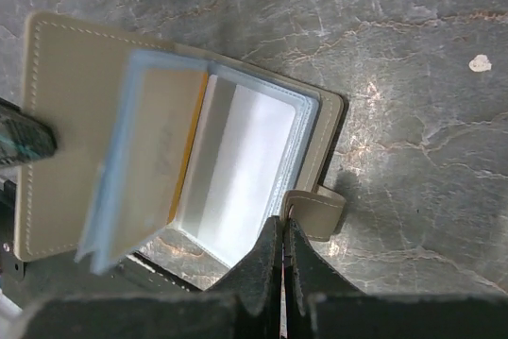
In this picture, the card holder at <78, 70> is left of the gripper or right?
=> left
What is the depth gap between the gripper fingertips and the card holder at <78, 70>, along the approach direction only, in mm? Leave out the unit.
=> 45
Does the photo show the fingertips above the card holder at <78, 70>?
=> no
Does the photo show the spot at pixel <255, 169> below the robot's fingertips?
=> no
